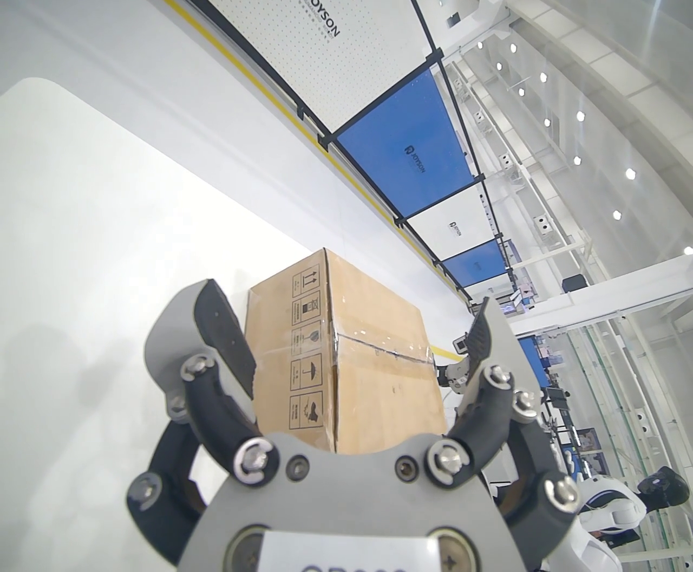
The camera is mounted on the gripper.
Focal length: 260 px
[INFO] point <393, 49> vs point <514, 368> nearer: point <514, 368>
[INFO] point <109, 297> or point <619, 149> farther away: point <619, 149>
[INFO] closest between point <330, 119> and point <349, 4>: point <349, 4>
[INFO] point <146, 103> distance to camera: 1.03 m
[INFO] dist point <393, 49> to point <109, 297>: 2.36 m
